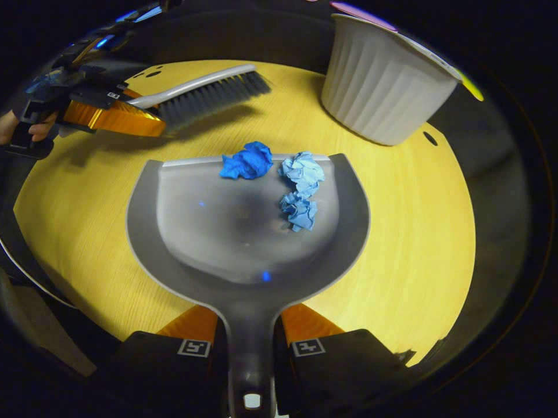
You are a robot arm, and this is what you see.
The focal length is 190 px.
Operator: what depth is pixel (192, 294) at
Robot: 10.4 centimeters.
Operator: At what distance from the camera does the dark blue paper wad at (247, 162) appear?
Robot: 17.3 centimeters.
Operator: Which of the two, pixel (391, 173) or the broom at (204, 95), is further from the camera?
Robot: Pixel (391, 173).
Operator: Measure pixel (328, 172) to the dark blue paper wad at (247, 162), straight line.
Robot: 8.5 centimeters.
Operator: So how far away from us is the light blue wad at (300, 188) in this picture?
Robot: 17.6 centimeters.
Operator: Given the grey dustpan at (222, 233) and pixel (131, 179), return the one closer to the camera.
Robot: The grey dustpan at (222, 233).
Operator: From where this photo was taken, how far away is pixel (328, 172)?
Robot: 19.0 centimeters.
